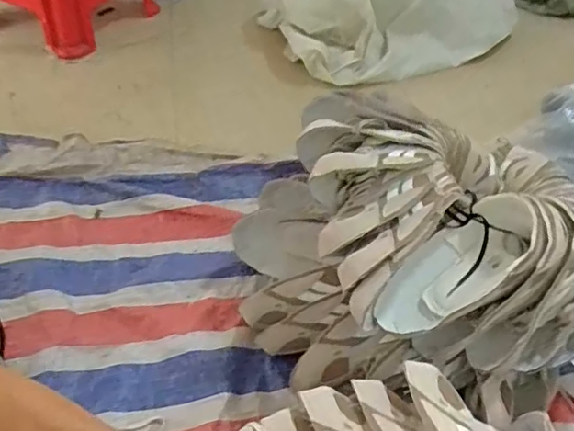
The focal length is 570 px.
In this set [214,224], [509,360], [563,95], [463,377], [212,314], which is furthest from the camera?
[563,95]

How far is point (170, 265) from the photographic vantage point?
1.007 meters

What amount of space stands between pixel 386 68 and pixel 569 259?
901 millimetres

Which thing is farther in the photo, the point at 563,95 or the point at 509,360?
the point at 563,95

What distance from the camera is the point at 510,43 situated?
168.7 centimetres

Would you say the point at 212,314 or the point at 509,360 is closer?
the point at 509,360

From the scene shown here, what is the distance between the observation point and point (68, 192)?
3.630ft

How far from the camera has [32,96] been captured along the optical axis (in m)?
1.325

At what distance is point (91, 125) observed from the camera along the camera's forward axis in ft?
4.368

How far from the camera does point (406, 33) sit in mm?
1537

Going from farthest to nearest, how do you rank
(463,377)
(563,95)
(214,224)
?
(563,95) > (214,224) > (463,377)

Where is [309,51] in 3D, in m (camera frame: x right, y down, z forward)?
(0.055, -0.414, 1.434)

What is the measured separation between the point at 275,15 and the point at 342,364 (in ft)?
3.779

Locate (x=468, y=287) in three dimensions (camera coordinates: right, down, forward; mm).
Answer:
(241, 95, 761)

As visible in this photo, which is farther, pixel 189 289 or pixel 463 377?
pixel 189 289

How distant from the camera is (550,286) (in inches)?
27.68

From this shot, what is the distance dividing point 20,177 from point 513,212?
35.48 inches

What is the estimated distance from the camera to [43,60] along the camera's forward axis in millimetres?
1384

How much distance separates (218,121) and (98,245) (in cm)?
49.1

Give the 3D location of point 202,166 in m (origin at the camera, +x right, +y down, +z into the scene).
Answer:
(-0.177, -0.102, 1.191)

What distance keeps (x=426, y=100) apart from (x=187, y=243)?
693 millimetres

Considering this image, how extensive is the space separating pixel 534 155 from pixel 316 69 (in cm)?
68.2

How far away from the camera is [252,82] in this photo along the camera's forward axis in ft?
4.553
